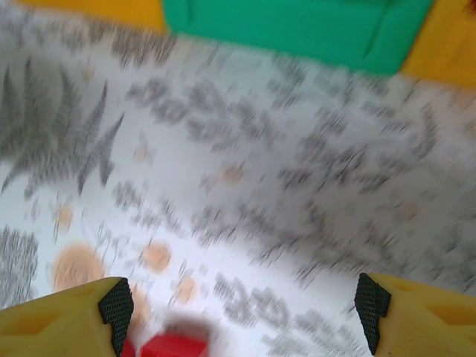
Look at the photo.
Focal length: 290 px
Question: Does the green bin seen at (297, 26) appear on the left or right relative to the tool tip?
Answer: Right

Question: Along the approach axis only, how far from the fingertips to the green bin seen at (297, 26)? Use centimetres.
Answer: 8.2 centimetres

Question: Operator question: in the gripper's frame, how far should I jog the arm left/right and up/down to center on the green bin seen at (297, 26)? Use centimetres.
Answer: 2.6 centimetres to the right, 7.9 centimetres up

